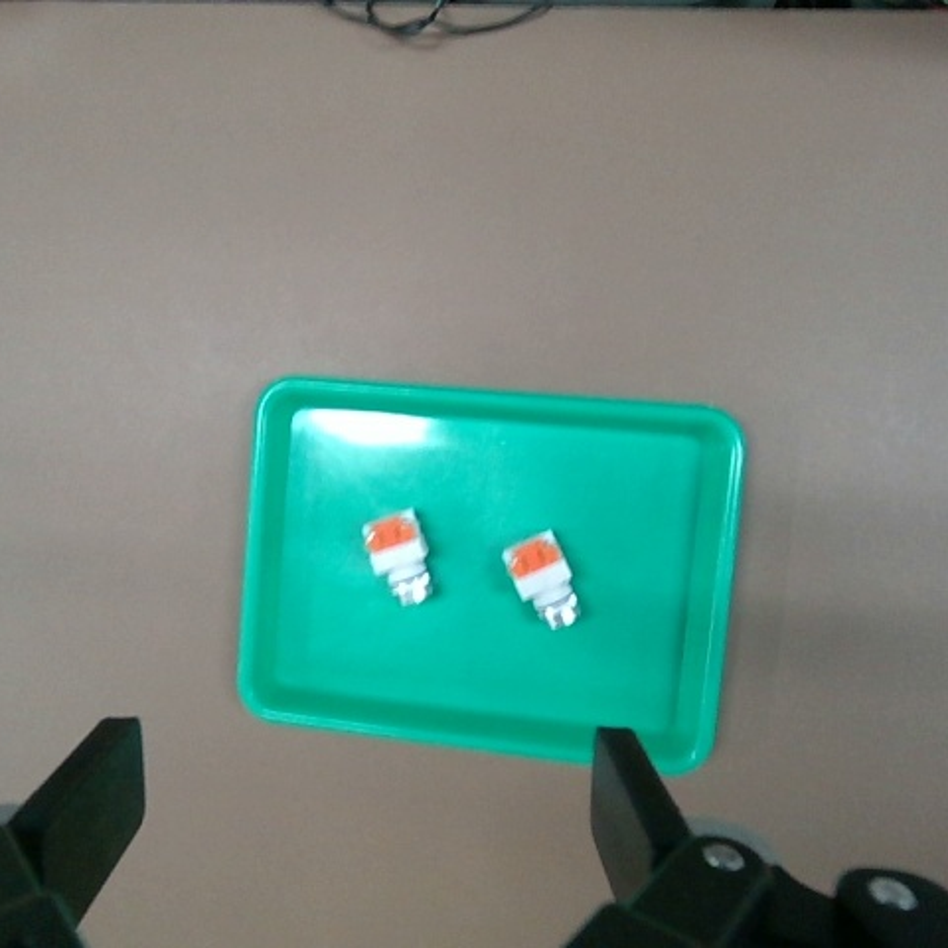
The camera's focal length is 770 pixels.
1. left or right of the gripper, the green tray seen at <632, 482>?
Right
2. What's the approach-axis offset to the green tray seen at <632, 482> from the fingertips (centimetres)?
38 cm
